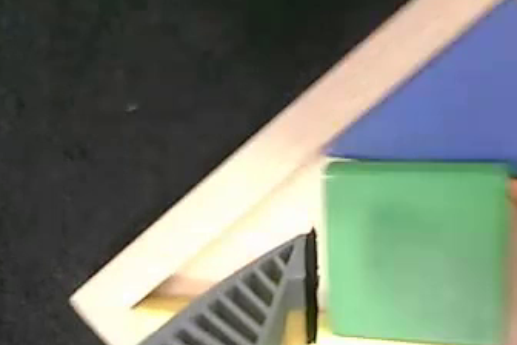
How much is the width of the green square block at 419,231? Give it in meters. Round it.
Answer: It's about 0.03 m across.
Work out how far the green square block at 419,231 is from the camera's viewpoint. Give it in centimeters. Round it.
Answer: Its depth is about 14 cm.
